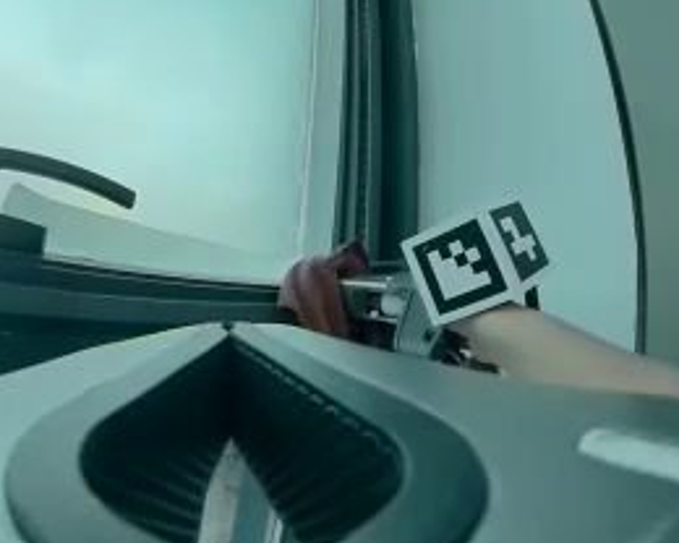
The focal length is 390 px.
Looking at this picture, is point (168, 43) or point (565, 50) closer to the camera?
point (168, 43)

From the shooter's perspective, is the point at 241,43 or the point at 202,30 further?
the point at 241,43

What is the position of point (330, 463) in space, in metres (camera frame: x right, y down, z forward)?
(-0.001, 0.042, 0.090)

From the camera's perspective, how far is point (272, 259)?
1.511 ft

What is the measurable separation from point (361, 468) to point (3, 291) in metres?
0.205

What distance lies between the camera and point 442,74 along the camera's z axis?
532 mm

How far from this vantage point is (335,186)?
1.641 ft

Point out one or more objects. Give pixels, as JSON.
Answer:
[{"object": "cloth", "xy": [312, 291]}]

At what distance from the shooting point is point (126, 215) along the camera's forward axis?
29.5 cm

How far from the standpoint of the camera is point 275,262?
1.521 ft

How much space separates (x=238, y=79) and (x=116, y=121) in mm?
168

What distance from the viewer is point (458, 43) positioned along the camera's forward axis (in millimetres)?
523

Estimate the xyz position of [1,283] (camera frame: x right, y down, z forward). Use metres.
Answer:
(-0.180, 0.019, 0.172)

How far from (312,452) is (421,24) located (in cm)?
62.7

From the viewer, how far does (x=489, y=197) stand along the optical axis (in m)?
0.501

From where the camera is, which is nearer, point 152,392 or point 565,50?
point 152,392

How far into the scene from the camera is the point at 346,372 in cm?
9.5
